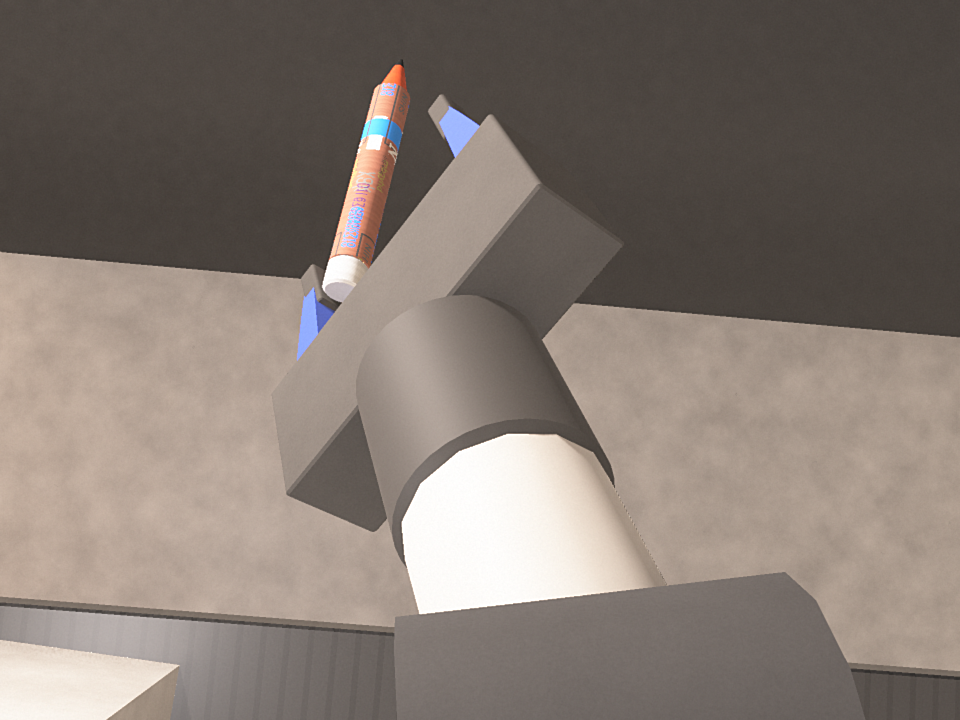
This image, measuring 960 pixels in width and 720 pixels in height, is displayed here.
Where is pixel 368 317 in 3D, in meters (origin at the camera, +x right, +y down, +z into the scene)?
(-0.033, -0.012, 0.312)

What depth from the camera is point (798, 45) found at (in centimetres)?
59.1

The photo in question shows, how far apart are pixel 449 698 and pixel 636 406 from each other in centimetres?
130.9

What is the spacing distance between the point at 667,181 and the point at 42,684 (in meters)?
0.582

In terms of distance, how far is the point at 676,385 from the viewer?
4.796 ft

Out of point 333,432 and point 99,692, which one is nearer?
point 333,432

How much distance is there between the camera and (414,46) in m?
0.636

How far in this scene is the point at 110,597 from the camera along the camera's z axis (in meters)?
1.397

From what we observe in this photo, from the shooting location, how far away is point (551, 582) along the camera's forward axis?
0.195 meters

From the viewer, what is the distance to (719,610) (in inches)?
7.00

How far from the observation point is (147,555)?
1405mm

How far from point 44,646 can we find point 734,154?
1.919 feet

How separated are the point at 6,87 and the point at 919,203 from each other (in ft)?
2.338

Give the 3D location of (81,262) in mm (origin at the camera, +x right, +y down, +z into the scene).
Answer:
(-541, -132, 1444)

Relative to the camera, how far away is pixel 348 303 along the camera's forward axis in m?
0.328

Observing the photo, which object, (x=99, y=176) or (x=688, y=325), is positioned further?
(x=688, y=325)

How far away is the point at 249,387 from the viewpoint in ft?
4.709

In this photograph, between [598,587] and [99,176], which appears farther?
[99,176]

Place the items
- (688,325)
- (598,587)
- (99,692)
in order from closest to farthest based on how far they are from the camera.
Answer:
(598,587) < (99,692) < (688,325)

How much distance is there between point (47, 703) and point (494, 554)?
1.420ft

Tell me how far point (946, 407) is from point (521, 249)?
4.460 ft

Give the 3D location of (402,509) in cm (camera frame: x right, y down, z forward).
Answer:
(-1.7, 3.3, 23.7)

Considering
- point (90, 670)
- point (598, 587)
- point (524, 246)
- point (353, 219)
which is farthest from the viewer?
point (90, 670)
